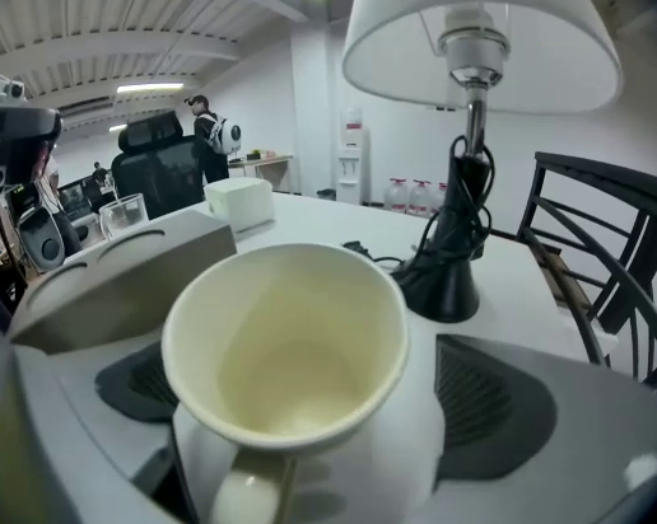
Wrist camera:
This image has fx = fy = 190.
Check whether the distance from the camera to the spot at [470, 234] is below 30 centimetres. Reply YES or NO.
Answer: YES.
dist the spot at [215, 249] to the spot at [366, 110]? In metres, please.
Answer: Straight-line distance, the spot at [215, 249] to the spot at [366, 110]: 2.644 metres.
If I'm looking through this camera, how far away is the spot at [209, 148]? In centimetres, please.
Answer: The spot at [209, 148] sits 171.1 centimetres from the camera.
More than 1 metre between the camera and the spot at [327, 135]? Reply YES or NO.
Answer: YES.
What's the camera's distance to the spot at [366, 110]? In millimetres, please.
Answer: From the lens, the spot at [366, 110] is about 1951 millimetres away.
